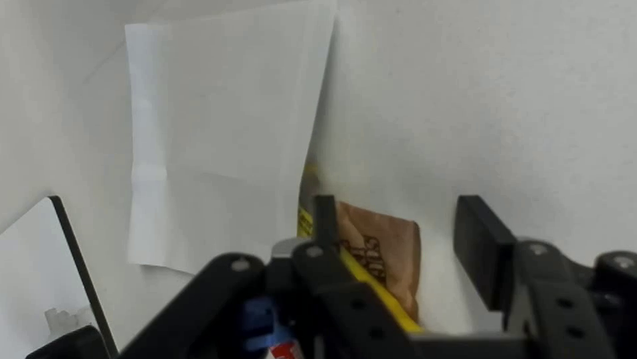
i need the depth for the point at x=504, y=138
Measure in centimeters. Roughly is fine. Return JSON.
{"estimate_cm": 17}
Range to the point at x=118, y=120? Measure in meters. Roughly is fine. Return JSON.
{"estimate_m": 0.26}
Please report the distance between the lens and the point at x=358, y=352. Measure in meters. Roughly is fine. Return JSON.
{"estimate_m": 0.08}
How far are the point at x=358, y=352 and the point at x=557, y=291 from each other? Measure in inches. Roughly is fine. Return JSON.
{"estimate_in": 2}
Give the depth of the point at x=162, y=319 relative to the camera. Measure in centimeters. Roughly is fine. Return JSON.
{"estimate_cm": 10}
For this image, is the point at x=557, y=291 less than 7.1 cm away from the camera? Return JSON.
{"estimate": false}
